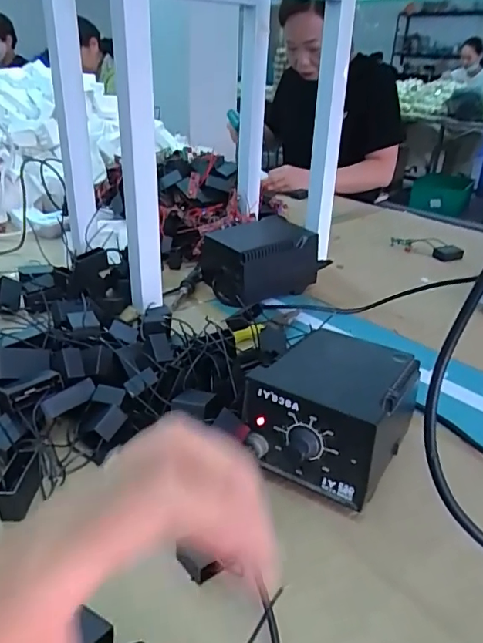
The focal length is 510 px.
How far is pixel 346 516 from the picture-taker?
0.41 m

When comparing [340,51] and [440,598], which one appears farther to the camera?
[340,51]

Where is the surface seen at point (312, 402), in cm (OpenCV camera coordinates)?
(5.3, 6.1, 38.7)

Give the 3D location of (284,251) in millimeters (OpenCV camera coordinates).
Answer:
(62, -101, 743)

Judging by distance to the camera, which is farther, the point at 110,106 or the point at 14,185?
the point at 110,106

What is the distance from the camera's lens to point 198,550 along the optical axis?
0.15 m

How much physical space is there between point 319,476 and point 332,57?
0.61 metres

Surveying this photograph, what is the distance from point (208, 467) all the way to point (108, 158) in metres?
1.07

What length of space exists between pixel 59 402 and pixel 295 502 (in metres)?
0.22

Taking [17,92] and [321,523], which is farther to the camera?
[17,92]

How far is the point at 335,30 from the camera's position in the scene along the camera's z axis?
0.74 metres

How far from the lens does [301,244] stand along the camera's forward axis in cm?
75.7

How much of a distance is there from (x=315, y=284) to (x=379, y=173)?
29.42 inches

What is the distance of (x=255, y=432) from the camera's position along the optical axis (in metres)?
0.43

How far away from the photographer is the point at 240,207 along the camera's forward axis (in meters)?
0.95

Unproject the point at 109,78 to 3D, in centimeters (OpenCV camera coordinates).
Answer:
(-61.5, -113.9, 239.9)

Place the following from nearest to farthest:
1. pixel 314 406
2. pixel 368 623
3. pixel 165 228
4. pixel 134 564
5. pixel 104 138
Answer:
pixel 134 564 < pixel 368 623 < pixel 314 406 < pixel 165 228 < pixel 104 138

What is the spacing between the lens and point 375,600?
0.34 metres

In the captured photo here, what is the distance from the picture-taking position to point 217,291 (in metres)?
0.78

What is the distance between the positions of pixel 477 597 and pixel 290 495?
0.490 ft

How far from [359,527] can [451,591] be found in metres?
0.08

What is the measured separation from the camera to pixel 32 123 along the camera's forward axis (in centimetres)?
116.2

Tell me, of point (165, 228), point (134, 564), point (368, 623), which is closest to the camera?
point (134, 564)
